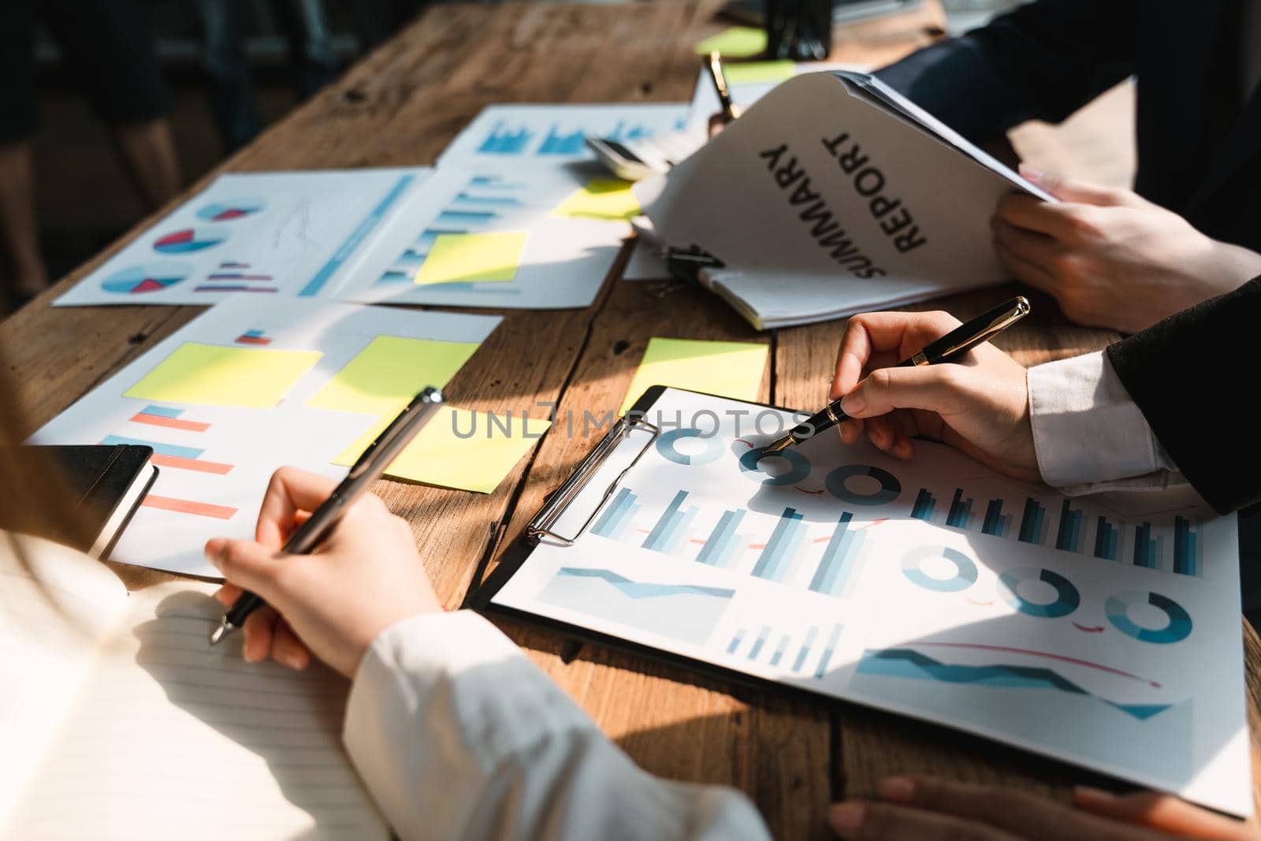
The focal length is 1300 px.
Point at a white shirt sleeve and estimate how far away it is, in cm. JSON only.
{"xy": [1094, 430], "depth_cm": 50.7}
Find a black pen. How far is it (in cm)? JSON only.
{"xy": [924, 355], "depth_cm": 53.2}
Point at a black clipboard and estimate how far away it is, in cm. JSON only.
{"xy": [712, 668], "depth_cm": 43.2}
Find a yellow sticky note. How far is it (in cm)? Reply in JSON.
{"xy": [460, 449], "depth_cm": 56.0}
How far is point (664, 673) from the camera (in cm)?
43.7
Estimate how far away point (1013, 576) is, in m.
0.46
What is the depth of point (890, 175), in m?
0.66
